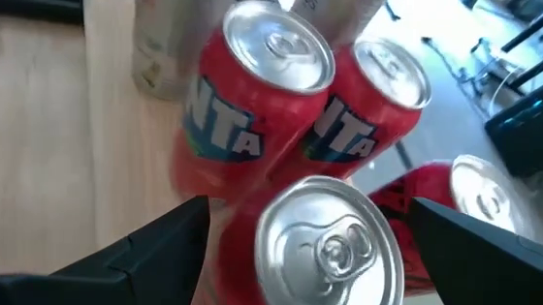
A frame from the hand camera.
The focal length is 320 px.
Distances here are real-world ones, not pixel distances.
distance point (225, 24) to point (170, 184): 124mm
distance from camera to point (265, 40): 138mm
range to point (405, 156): 1810mm
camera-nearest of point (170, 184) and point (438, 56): point (170, 184)
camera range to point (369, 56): 168mm
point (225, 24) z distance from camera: 133mm
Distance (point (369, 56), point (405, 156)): 1802mm
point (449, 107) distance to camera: 2303mm
